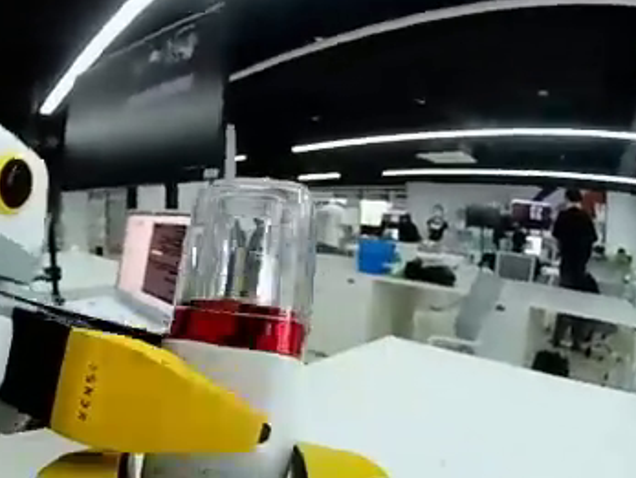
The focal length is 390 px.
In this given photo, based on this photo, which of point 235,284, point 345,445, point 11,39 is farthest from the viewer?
point 11,39

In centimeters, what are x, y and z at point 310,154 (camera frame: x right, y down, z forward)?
(-8.2, -134.2, 612.6)

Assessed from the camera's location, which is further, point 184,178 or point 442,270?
point 442,270

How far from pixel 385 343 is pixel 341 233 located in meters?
4.117

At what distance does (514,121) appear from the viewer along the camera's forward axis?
4.455m

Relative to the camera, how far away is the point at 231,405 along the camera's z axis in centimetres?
7.7

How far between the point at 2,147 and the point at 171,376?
5.15 inches

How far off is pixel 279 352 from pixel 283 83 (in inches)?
177.55

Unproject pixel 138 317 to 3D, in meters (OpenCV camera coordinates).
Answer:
(-0.393, 0.174, 0.777)

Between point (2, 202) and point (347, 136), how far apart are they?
5.764 metres

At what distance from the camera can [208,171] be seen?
63.2 cm

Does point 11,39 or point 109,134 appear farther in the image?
point 11,39

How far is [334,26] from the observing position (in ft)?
9.750

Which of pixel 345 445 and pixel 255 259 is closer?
pixel 255 259

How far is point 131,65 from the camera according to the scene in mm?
750

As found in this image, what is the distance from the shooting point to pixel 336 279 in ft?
9.867

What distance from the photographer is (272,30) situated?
9.983 feet

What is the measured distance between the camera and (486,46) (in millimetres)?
3084

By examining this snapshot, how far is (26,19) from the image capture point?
6.635 ft

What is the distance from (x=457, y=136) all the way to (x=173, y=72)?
506.2 cm

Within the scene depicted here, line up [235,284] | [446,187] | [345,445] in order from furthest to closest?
[446,187]
[345,445]
[235,284]

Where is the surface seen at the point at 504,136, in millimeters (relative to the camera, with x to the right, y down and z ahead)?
(2804, -1501, 5077)

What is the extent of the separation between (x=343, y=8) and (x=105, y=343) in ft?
10.672
